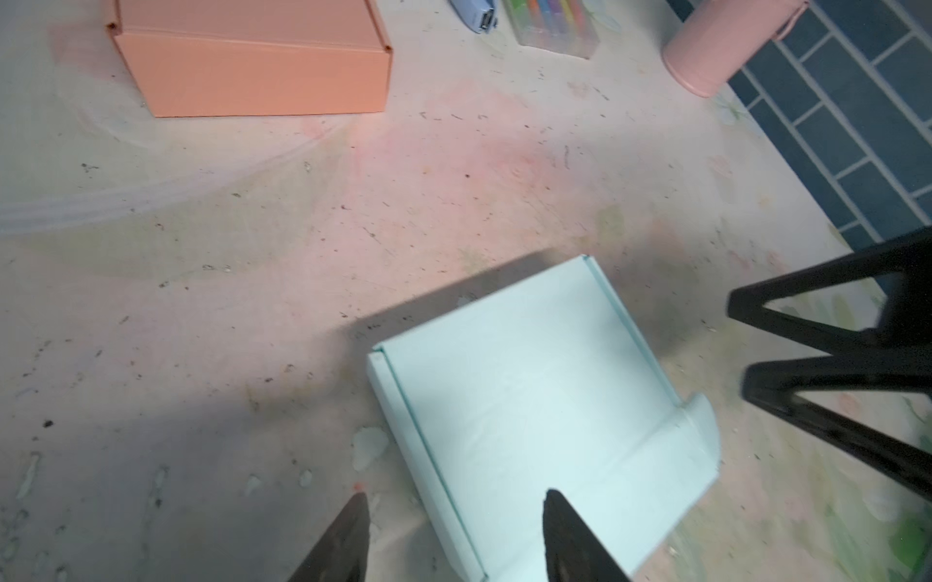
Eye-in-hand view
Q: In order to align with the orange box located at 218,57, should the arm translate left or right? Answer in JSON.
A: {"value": "left"}
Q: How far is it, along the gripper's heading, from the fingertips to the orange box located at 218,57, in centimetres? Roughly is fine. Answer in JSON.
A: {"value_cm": 18}
